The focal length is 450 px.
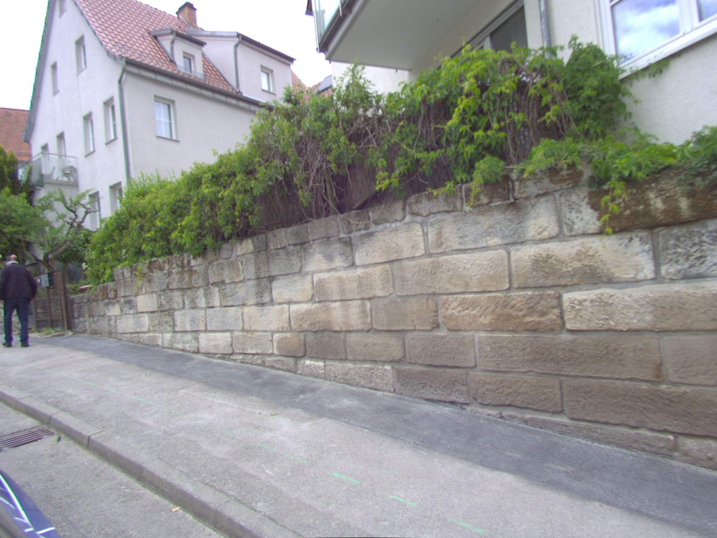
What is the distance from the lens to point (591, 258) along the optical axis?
3.05 metres

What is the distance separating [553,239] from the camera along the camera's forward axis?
322 cm

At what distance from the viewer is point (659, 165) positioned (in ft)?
8.95

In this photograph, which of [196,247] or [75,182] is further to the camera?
[75,182]

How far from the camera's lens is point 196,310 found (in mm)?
6642

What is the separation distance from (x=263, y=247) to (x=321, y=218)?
110cm

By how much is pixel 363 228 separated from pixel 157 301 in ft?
14.7

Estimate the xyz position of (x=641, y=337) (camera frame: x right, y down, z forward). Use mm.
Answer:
(1809, 425, 2834)

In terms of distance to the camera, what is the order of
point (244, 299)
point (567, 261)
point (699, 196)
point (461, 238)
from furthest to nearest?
1. point (244, 299)
2. point (461, 238)
3. point (567, 261)
4. point (699, 196)

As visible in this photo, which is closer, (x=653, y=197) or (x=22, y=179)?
(x=653, y=197)

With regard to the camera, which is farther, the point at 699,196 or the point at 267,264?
the point at 267,264

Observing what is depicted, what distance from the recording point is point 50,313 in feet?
33.1

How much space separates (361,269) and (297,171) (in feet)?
6.01

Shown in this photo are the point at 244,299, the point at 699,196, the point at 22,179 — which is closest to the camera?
the point at 699,196

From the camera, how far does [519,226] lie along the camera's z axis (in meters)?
3.38

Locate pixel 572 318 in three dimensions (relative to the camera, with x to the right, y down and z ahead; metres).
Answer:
(1.50, 0.34, 3.12)

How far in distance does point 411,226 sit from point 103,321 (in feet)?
24.0

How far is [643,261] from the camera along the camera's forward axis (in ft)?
9.25

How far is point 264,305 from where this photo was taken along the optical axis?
18.6 feet

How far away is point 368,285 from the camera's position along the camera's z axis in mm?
4488

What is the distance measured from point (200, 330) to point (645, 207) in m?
5.75

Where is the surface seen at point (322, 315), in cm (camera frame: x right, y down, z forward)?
(-40, 50, 493)

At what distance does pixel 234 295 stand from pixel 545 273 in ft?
13.7
